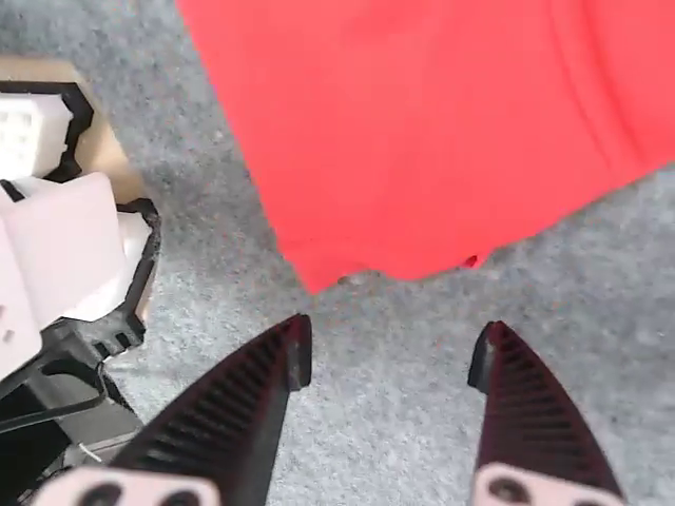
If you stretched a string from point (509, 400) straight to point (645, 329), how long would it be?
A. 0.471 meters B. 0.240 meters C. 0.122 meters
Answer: C.
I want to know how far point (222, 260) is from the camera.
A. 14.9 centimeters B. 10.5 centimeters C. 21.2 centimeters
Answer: C.
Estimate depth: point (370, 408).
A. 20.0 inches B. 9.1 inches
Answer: B.
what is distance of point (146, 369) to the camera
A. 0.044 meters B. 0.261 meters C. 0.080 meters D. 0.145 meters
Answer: B.
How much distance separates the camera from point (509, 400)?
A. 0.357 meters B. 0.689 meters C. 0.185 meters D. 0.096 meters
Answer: D.
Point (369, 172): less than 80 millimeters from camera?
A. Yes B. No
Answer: B.
